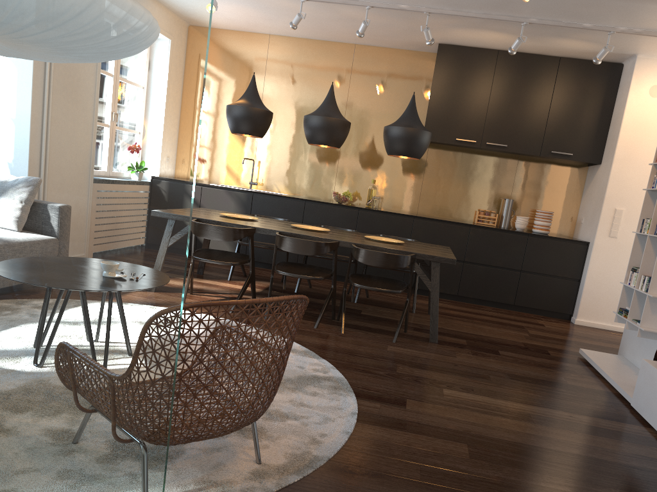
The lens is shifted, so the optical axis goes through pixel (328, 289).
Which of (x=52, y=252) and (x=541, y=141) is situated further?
(x=541, y=141)

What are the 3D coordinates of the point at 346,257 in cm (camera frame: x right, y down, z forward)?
(19, -32, 582)

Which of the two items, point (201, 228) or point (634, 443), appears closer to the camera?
point (634, 443)

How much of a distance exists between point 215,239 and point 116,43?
3.49 metres

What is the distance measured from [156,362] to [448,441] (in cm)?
199

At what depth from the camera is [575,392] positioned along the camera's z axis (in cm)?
372

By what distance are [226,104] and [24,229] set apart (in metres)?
6.68

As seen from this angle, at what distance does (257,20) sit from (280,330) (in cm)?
553

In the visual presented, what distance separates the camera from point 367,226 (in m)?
6.47

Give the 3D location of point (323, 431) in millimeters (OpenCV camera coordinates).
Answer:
(-25, 647, 2565)

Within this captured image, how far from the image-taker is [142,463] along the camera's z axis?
3.30ft

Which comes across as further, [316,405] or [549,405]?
[549,405]

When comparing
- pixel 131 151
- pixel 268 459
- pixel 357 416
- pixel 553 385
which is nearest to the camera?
pixel 131 151

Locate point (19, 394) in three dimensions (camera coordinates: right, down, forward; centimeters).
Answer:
(-56, 19, 103)

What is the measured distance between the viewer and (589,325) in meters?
6.11

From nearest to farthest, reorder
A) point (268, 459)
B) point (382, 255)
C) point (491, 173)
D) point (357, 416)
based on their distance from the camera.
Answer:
1. point (268, 459)
2. point (357, 416)
3. point (382, 255)
4. point (491, 173)

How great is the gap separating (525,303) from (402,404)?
376cm

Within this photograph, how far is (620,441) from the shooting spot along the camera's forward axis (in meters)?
2.98

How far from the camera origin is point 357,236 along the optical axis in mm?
5093

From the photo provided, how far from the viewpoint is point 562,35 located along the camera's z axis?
212 inches

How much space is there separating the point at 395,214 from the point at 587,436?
384cm

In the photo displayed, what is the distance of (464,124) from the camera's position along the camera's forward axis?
6.35 m

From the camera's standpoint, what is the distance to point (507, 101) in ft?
20.5
